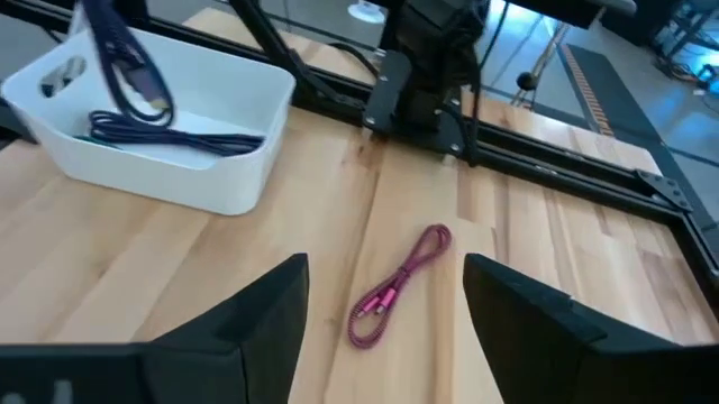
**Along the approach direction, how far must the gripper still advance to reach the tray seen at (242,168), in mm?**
184

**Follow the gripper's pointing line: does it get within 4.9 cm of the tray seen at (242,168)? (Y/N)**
N.

